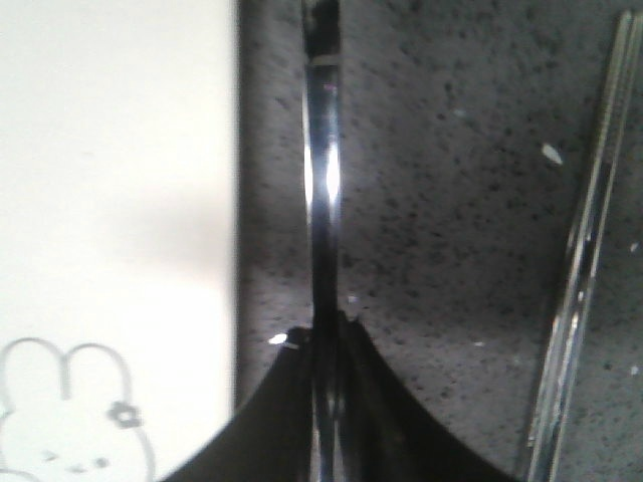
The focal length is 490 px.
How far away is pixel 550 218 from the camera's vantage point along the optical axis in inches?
6.18

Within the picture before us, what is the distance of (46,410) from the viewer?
0.599 ft

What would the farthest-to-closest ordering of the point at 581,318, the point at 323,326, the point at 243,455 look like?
the point at 581,318, the point at 323,326, the point at 243,455

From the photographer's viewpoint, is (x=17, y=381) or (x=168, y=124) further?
(x=17, y=381)

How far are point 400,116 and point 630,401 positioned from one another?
126 mm

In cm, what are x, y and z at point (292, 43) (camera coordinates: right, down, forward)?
(-0.8, -5.5, 14.8)

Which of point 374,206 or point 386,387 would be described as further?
point 374,206

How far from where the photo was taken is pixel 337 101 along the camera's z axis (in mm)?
151

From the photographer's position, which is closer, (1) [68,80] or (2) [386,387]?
(2) [386,387]

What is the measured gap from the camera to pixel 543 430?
0.176 metres

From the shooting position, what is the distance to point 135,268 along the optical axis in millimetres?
167

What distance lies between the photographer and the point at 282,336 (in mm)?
172

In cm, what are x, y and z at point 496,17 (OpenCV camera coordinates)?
(5.1, -6.1, 14.4)

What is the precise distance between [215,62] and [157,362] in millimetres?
103

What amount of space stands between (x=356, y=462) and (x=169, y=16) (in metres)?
0.129

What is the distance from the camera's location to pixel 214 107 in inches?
5.95

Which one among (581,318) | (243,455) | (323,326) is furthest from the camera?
(581,318)

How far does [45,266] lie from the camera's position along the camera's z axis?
16.8 centimetres

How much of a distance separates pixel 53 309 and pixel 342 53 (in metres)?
0.129

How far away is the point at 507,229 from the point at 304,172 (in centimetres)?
6.7

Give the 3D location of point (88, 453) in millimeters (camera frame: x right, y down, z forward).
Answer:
(-86, 84, 186)

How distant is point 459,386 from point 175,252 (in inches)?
4.24

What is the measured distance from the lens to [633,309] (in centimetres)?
16.3
